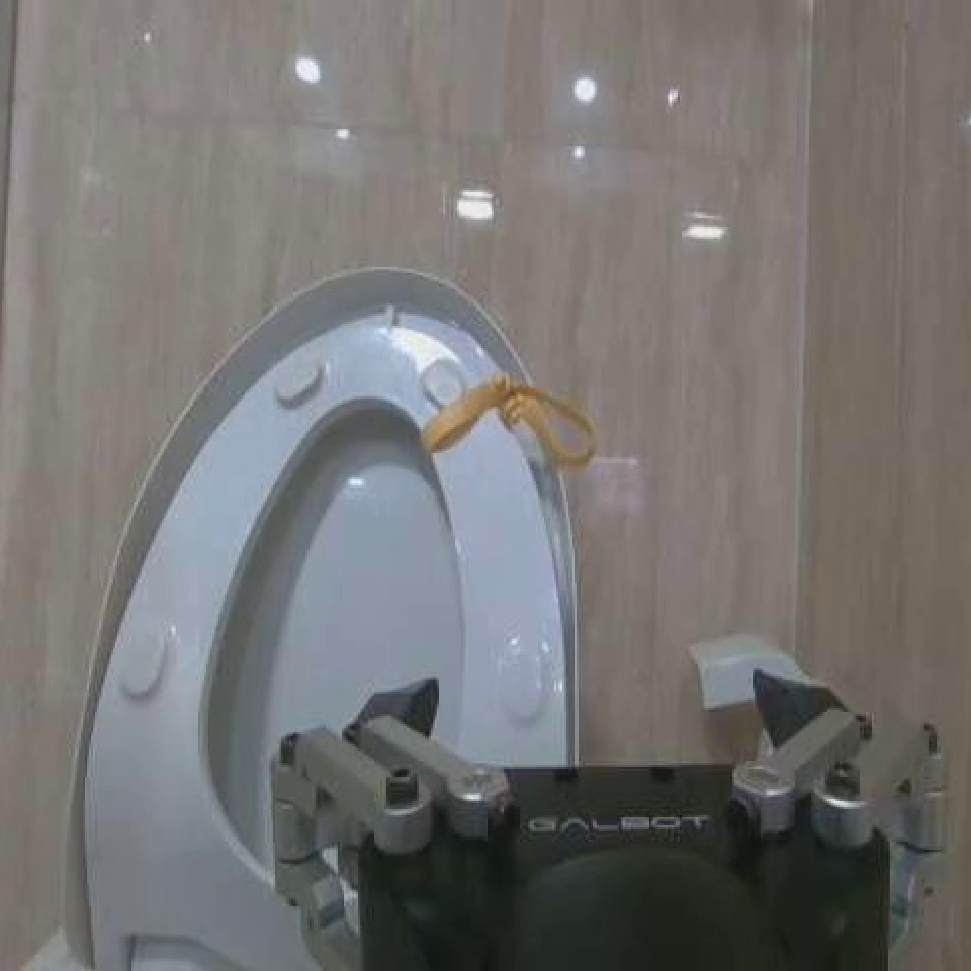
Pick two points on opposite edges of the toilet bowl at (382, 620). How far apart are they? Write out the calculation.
Actual size ≈ 37.6 cm
Edge pixels: (102, 620), (573, 620)
Size in the image = 573 − 102 = 471 px
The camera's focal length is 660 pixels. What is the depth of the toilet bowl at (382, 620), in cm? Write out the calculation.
Depth = focal length × actual size / size in the image = 660 × 37.6 / 471 = 52.7 cm
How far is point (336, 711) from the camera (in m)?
0.56
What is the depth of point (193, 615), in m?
0.51
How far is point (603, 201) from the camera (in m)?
0.72
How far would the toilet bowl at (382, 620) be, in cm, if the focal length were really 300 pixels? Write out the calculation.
Depth = focal length × actual size / size in the image = 300 × 37.6 / 471 = 23.9 cm
